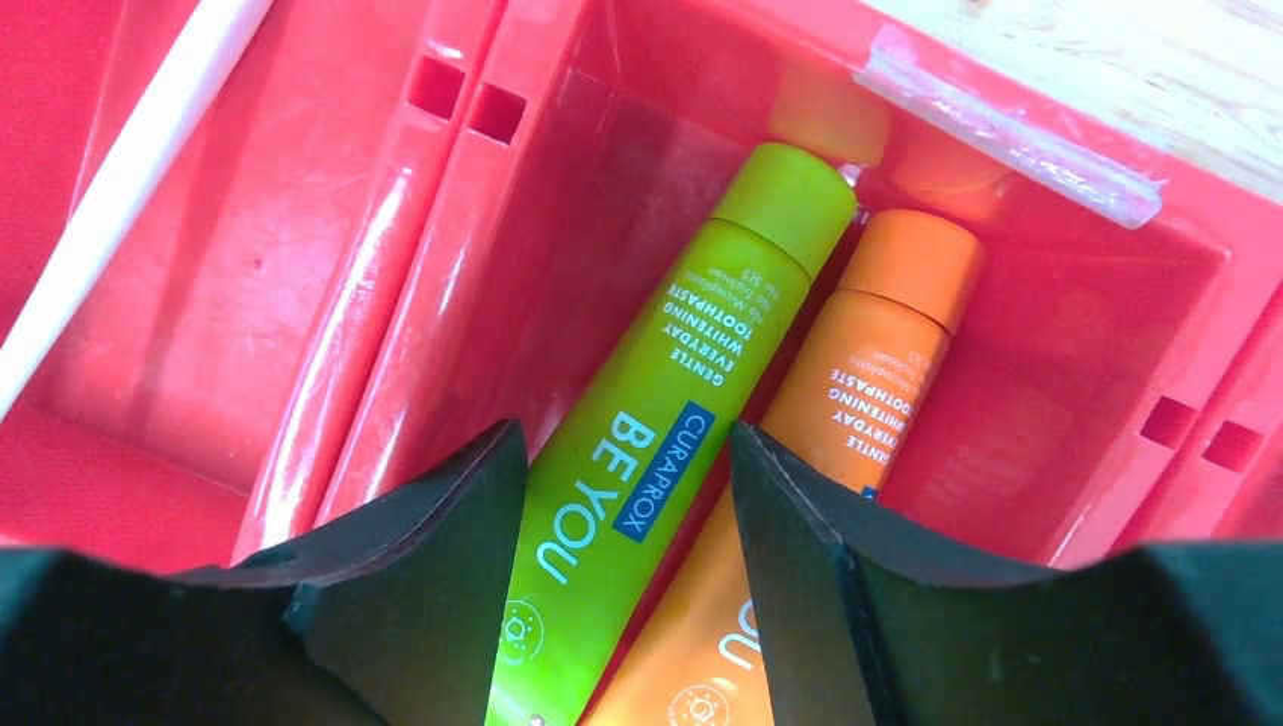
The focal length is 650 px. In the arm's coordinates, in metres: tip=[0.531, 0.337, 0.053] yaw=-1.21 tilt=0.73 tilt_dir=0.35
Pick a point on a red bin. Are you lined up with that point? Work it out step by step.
Red bin: at (1059, 301)
Spot straight below the gripper: (609, 437)
Gap right in the image: about 0.091 m
Gap up in the image: about 0.031 m
Image right, in the arm's axes = (cos(yaw), sin(yaw)) = (cos(-1.21), sin(-1.21)) = (0.353, -0.936)
Image up, in the arm's axes = (-sin(yaw), cos(yaw)) = (0.936, 0.353)
Move = gap right * image right + gap up * image up = 0.091 * (0.353, -0.936) + 0.031 * (0.936, 0.353) = (0.061, -0.074) m
Goal = tip + move = (0.531, 0.337) + (0.061, -0.074) = (0.592, 0.263) m
Distance to move = sqrt(0.061^2 + (-0.074)^2) = 0.096 m
Lined up (within 0.02 m)? 0.096 >= 0.02, so no
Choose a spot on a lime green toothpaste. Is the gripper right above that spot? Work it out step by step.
Lime green toothpaste: at (689, 363)
Spot straight below the gripper: (609, 437)
Gap right in the image: about 0.018 m
Gap up in the image: about 0.019 m
Image right, in the arm's axes = (cos(yaw), sin(yaw)) = (cos(-1.21), sin(-1.21)) = (0.353, -0.936)
Image up, in the arm's axes = (-sin(yaw), cos(yaw)) = (0.936, 0.353)
Move = gap right * image right + gap up * image up = 0.018 * (0.353, -0.936) + 0.019 * (0.936, 0.353) = (0.024, -0.010) m
Goal = tip + move = (0.531, 0.337) + (0.024, -0.010) = (0.555, 0.327) m
Distance to move = sqrt(0.024^2 + (-0.010)^2) = 0.026 m
Lined up (within 0.02 m)? 0.026 >= 0.02, so no
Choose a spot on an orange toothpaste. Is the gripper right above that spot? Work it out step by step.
Orange toothpaste: at (861, 363)
Spot straight below the gripper: (609, 437)
Gap right in the image: about 0.056 m
Gap up in the image: about 0.017 m
Image right, in the arm's axes = (cos(yaw), sin(yaw)) = (cos(-1.21), sin(-1.21)) = (0.353, -0.936)
Image up, in the arm's axes = (-sin(yaw), cos(yaw)) = (0.936, 0.353)
Move = gap right * image right + gap up * image up = 0.056 * (0.353, -0.936) + 0.017 * (0.936, 0.353) = (0.036, -0.046) m
Goal = tip + move = (0.531, 0.337) + (0.036, -0.046) = (0.567, 0.291) m
Distance to move = sqrt(0.036^2 + (-0.046)^2) = 0.058 m
Lined up (within 0.02 m)? 0.058 >= 0.02, so no
